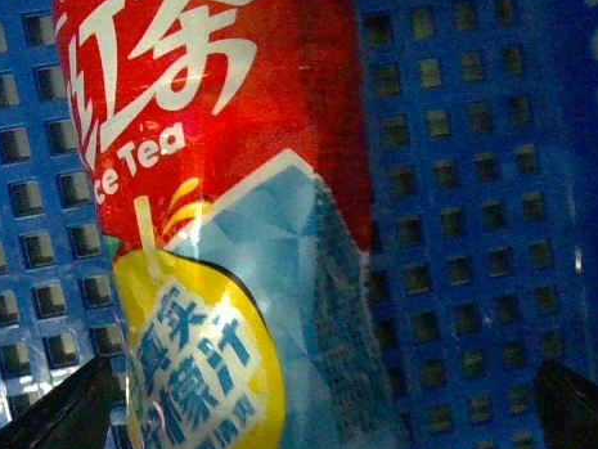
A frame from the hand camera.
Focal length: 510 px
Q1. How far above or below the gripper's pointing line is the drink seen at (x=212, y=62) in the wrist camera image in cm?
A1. Up: 5.6 cm

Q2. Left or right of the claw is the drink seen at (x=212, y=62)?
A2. Left

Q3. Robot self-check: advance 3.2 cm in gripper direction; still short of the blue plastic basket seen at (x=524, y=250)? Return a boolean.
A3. True

